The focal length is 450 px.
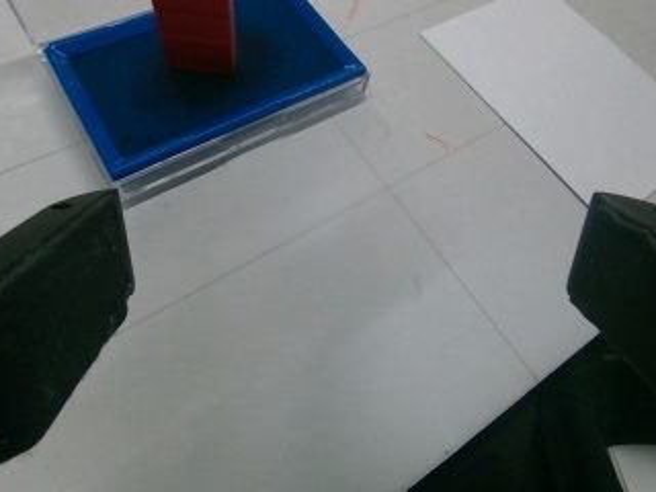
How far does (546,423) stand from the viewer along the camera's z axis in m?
0.177

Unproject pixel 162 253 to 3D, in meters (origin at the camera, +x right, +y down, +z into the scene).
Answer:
(-0.070, 0.003, 0.185)

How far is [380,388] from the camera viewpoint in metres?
0.174

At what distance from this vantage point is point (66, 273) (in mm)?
68

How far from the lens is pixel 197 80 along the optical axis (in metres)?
0.208

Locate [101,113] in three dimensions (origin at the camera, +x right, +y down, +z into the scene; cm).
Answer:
(-10.1, -5.9, 19.4)

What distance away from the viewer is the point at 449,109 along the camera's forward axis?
239 millimetres

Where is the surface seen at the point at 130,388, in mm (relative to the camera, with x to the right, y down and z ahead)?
(-73, 53, 161)

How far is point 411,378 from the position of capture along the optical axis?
0.178m

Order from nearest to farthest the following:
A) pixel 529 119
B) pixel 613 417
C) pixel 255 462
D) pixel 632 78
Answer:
pixel 255 462 → pixel 613 417 → pixel 529 119 → pixel 632 78

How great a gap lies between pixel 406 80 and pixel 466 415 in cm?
17.3

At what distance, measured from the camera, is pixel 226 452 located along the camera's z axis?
15.7 cm

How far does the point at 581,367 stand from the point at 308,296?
119mm

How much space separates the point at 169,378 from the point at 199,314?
26 millimetres

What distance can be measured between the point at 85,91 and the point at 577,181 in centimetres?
24.3

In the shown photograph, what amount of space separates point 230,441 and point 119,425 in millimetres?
40

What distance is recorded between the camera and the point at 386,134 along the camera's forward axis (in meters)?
0.227

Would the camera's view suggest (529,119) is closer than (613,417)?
No

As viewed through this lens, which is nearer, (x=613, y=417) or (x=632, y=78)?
(x=613, y=417)

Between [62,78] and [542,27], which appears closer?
[62,78]

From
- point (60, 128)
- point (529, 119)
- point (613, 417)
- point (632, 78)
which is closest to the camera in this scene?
point (613, 417)

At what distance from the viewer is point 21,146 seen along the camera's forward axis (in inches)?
7.77

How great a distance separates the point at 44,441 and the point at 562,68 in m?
0.314
